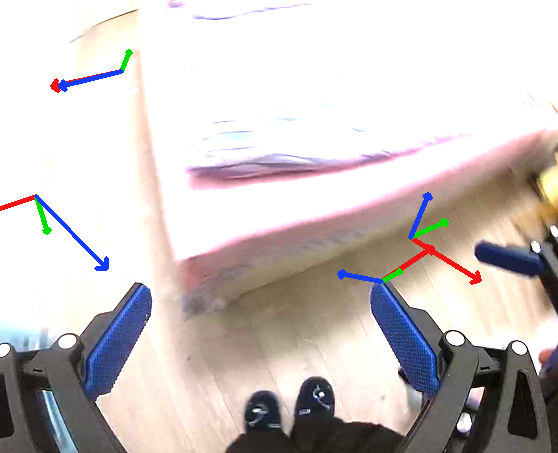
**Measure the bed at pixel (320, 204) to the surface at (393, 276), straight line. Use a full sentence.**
The estimated distance from the surface at (393, 276) to the bed at pixel (320, 204) is 602 mm.

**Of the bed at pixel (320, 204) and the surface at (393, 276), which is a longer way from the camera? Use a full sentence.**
Comparing the bed at pixel (320, 204) with the surface at (393, 276), the object at greater depth is the surface at (393, 276).

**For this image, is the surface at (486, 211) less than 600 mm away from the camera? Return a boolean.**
false

